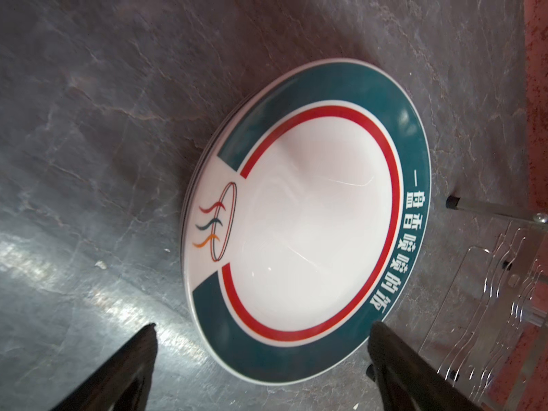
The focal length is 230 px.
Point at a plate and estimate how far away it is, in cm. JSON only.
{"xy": [305, 213], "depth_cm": 15.7}
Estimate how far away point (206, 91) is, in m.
0.134
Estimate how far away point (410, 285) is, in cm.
30.1
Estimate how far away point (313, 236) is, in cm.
16.4
